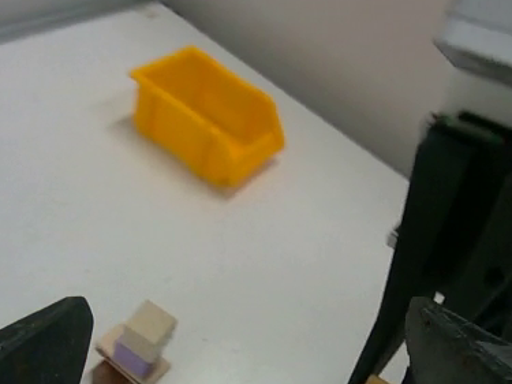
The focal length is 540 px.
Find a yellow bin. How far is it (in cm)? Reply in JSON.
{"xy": [197, 129], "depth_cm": 61.7}
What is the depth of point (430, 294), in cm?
23.3
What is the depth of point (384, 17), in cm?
74.6
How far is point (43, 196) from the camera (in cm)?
57.3
